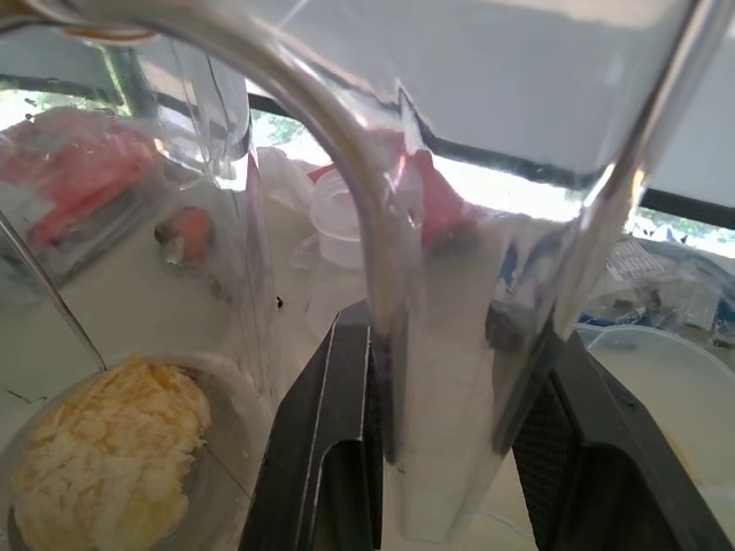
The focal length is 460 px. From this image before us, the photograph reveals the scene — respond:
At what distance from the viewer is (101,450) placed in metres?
0.123

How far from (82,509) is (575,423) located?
0.121 metres

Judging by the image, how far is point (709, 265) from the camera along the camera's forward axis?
43.6 cm

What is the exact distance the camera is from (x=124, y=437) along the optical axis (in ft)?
0.419

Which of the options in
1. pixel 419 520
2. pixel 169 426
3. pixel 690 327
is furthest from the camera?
pixel 690 327

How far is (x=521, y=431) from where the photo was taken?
74 mm

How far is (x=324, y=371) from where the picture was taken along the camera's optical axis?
6.9 centimetres

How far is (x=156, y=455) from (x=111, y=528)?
2.0 centimetres

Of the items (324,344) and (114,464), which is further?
(114,464)

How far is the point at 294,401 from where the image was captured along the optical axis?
66mm

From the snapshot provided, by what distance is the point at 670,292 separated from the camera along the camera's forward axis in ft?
1.272

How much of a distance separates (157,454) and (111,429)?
0.048 feet

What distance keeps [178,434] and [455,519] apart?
86 millimetres

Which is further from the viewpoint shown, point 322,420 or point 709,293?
point 709,293

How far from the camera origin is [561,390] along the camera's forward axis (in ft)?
0.213

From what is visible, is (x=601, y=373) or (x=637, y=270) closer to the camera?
(x=601, y=373)

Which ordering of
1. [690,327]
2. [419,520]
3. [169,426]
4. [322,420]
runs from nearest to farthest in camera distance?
1. [322,420]
2. [419,520]
3. [169,426]
4. [690,327]

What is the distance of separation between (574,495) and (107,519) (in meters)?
0.114

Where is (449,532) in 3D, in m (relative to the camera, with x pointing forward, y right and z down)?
(0.100, 0.020, 0.057)

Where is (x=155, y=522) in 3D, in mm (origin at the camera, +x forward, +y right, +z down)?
(122, -56, 67)

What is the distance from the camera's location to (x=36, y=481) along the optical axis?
11.9cm

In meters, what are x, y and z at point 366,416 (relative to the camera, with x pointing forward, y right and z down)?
(0.063, 0.001, 0.020)
